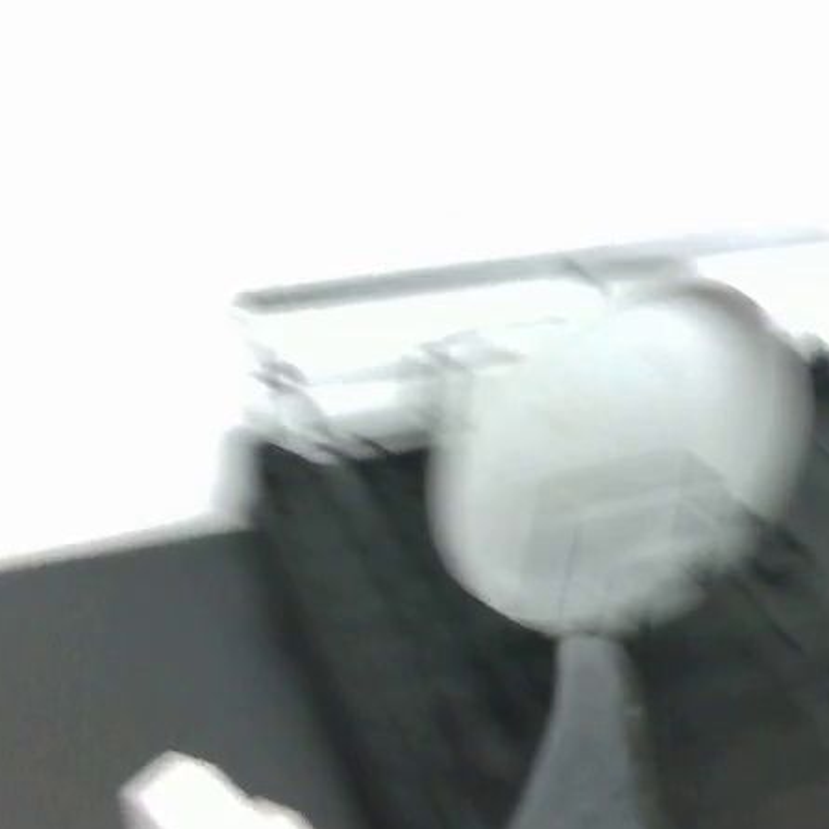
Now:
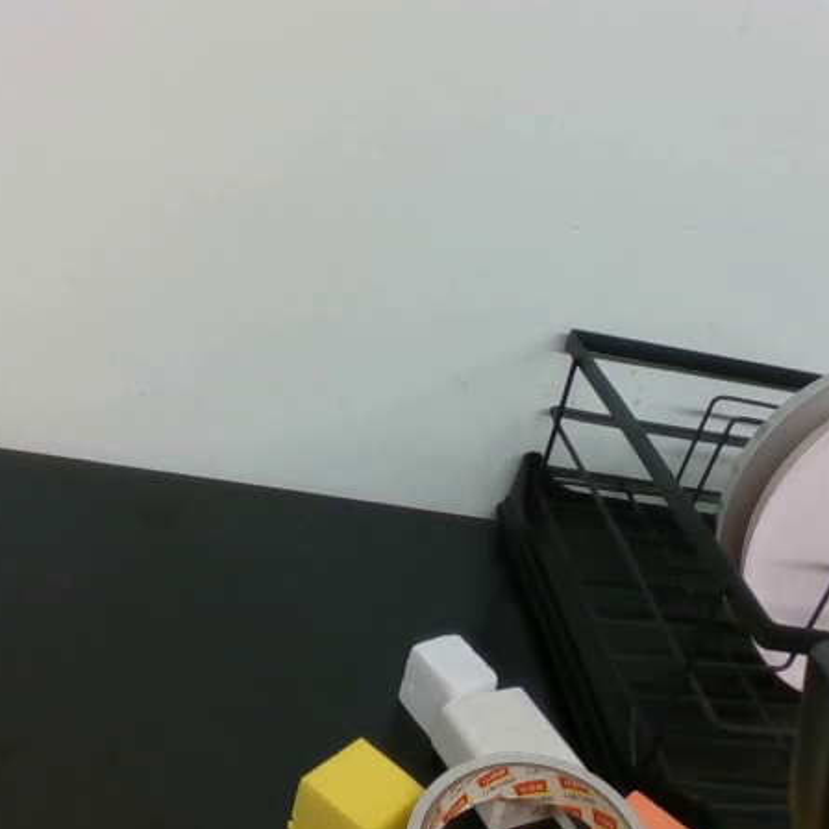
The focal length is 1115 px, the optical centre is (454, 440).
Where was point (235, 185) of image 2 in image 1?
out of view
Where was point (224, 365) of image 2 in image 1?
out of view
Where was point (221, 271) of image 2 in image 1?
out of view
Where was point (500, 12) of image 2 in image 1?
out of view
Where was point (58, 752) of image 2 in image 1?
out of view
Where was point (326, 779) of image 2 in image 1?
out of view
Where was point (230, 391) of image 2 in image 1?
out of view
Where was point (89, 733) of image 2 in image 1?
out of view
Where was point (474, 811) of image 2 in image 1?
out of view
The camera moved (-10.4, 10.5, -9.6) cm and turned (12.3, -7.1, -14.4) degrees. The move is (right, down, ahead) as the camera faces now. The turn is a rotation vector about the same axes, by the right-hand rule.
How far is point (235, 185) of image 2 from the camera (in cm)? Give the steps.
Match in image 1: out of view, so can't triangulate
Depth by eye ≈ 61.7 cm
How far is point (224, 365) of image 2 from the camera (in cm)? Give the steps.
Match in image 1: out of view, so can't triangulate
Depth by eye ≈ 66.8 cm
